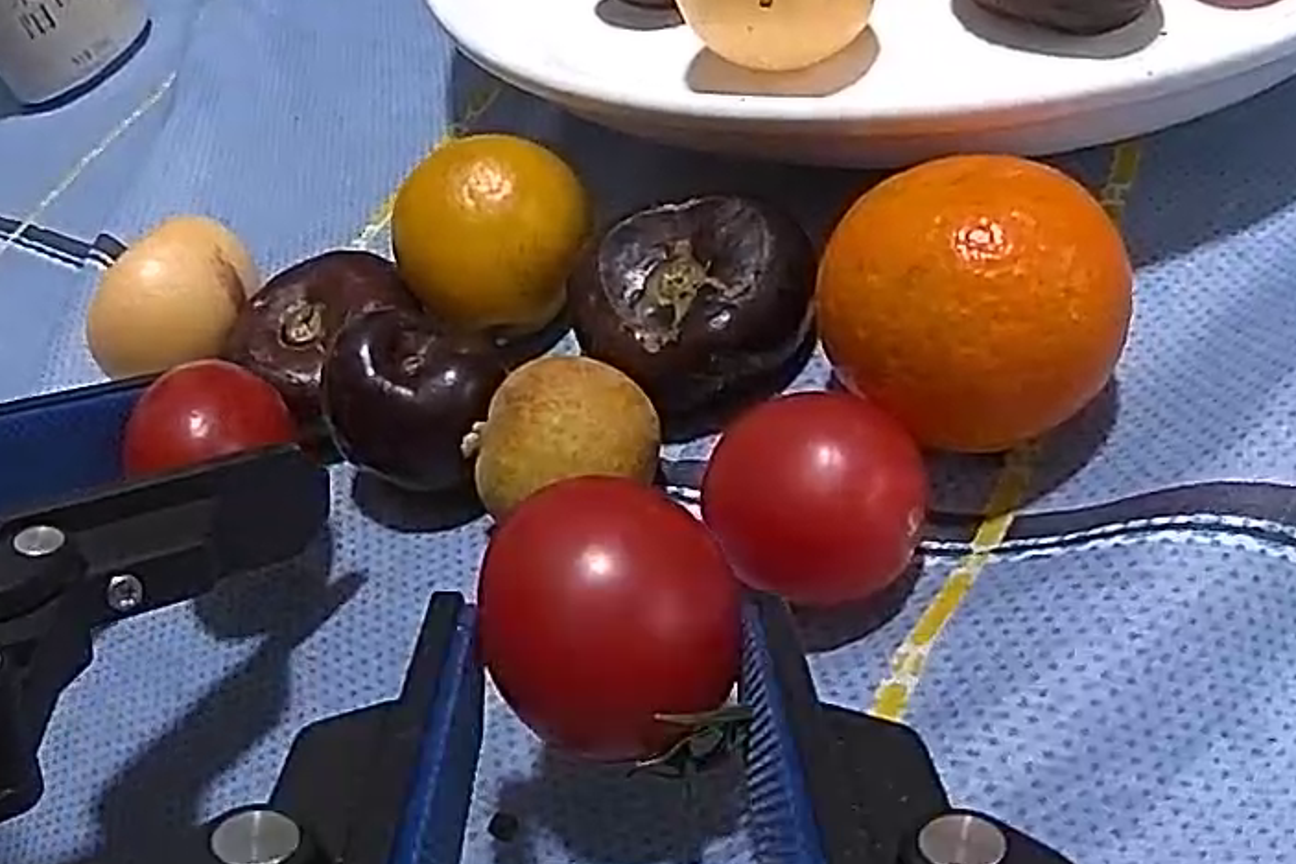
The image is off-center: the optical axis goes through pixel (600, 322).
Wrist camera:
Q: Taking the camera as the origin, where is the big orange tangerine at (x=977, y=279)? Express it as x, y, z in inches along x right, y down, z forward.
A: (1.9, -0.3, 5.6)
